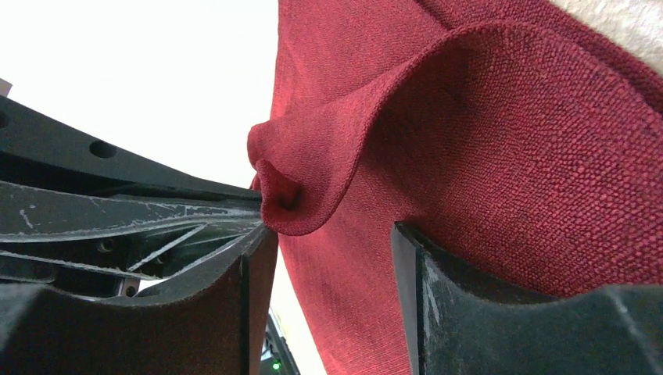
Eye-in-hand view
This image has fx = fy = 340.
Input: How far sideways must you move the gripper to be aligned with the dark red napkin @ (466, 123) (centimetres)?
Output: right: 4
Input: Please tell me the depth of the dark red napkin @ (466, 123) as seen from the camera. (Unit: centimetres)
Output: 10
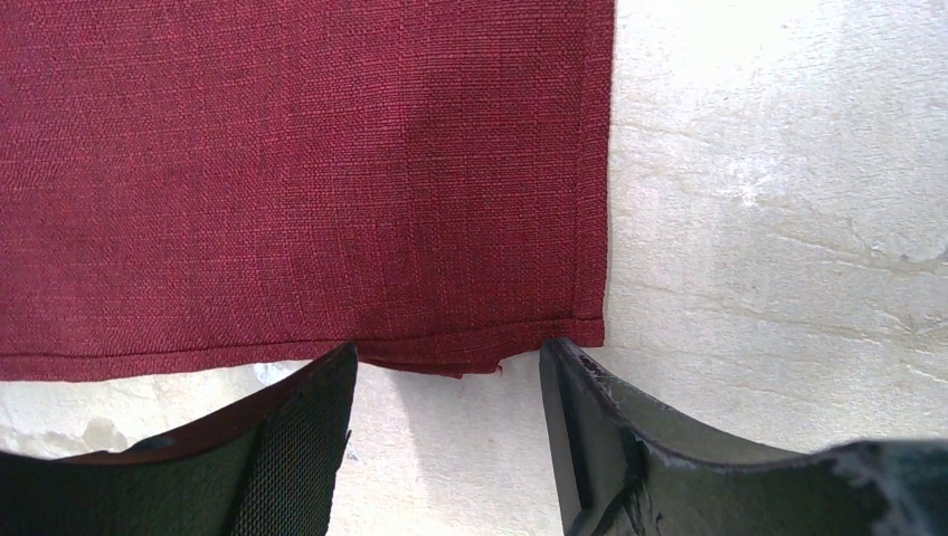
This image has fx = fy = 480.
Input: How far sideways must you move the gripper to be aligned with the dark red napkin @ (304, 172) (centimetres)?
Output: left: 4
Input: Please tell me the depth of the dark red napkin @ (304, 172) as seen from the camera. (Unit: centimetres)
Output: 14
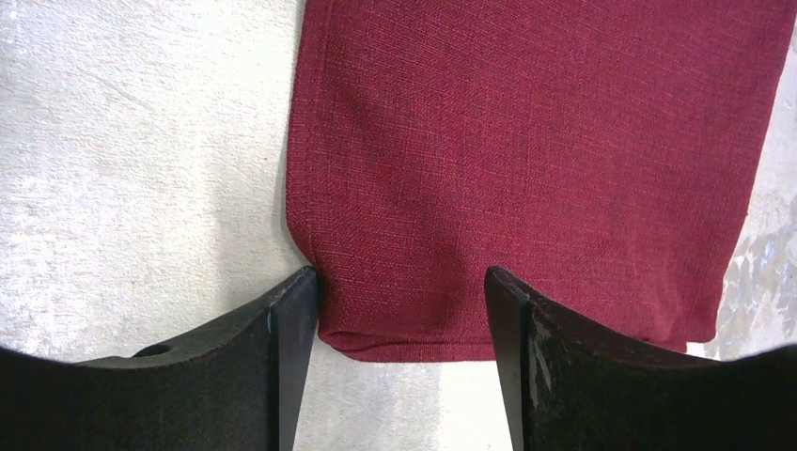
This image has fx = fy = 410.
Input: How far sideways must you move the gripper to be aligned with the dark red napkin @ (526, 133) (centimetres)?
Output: right: 5
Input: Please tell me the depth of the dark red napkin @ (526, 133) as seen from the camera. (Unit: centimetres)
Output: 18
